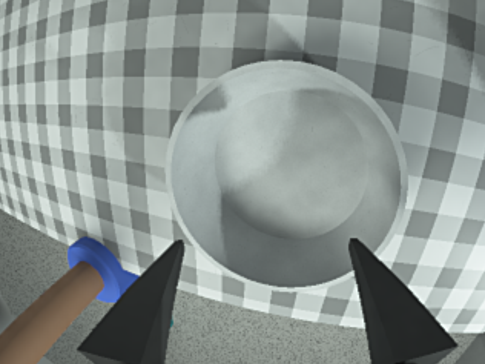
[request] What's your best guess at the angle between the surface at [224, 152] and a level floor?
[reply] about 1°
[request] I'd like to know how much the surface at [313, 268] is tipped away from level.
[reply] about 76°
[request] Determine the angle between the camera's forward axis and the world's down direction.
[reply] about 26°
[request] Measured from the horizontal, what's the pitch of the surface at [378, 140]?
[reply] about 73°
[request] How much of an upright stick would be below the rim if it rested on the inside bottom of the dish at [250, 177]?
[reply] about 4.4 centimeters
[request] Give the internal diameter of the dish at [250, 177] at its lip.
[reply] about 13.8 centimeters
